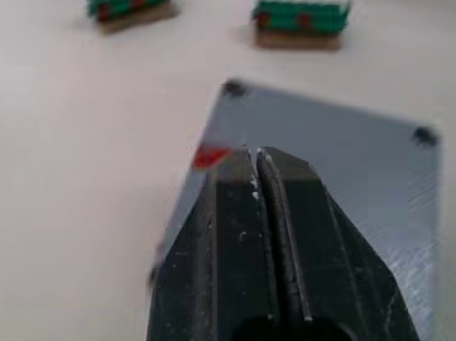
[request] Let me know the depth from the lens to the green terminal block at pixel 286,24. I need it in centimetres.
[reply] 23.7 cm.
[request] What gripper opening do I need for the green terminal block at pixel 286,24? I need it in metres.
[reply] 0.021 m.
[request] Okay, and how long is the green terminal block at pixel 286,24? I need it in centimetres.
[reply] 4.4 cm.
